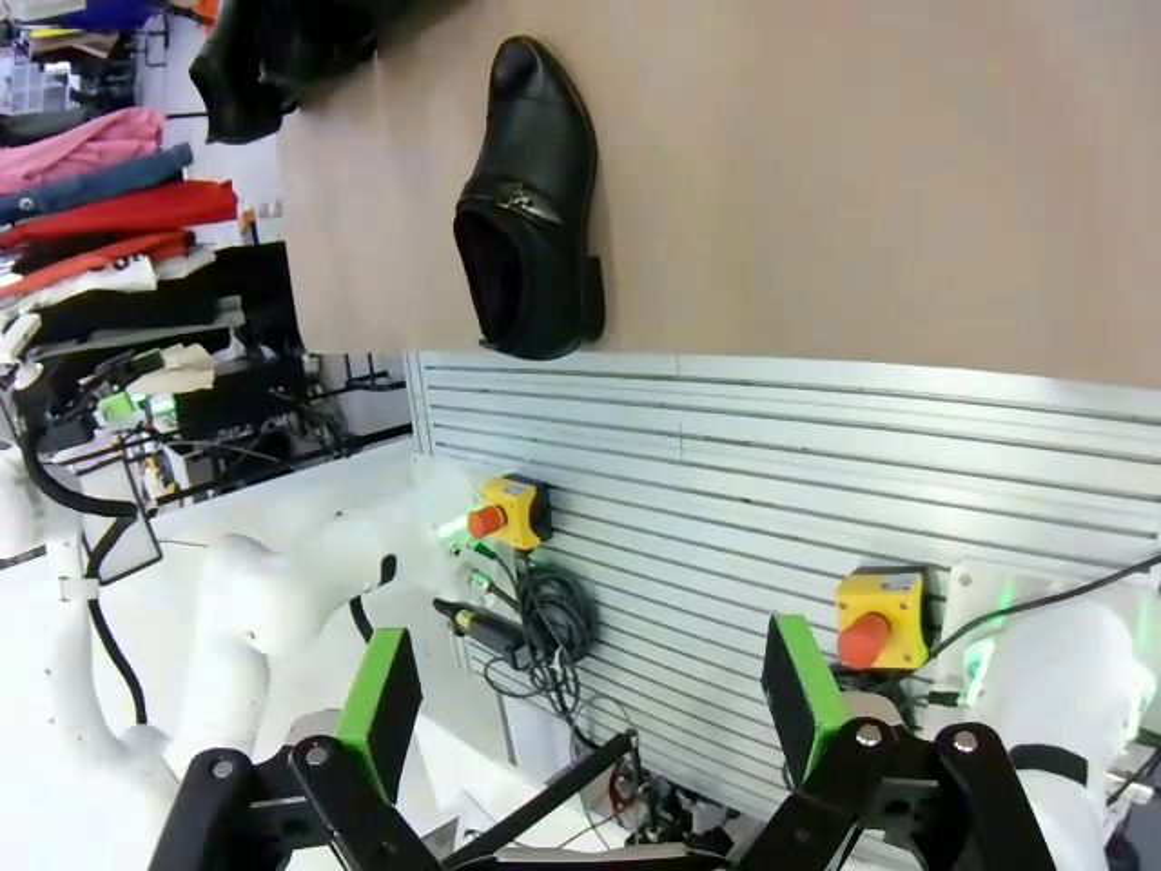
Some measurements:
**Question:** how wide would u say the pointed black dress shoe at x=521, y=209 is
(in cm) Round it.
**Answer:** 10 cm.

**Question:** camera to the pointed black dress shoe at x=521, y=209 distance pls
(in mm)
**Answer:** 458 mm.

